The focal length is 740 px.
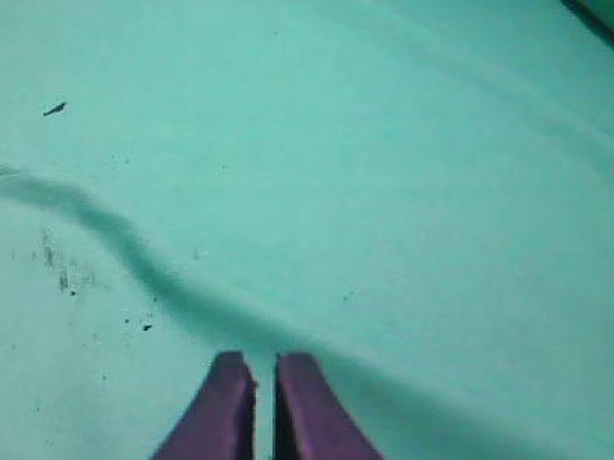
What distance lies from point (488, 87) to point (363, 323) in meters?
0.214

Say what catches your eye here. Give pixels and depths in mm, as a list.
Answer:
- cloth [97, 220]: 366 mm

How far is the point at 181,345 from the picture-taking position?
0.303 meters

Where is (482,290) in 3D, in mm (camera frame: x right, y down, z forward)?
(75, 26, 327)

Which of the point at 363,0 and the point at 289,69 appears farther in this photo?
the point at 363,0

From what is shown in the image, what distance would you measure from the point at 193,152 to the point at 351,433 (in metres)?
0.335

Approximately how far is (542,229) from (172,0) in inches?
14.33

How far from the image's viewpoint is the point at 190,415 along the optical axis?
3.69 inches

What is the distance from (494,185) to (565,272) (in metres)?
0.067

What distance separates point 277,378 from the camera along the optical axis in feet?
0.348

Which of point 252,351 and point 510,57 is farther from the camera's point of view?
point 510,57

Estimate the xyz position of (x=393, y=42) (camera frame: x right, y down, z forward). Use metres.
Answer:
(0.060, -0.130, 0.510)

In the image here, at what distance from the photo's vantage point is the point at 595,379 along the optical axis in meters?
0.290

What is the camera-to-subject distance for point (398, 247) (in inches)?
13.74

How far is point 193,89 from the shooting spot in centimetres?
46.9

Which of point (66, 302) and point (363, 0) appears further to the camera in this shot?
point (363, 0)

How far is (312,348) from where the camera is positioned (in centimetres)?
30.1

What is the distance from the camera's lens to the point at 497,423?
0.901 ft
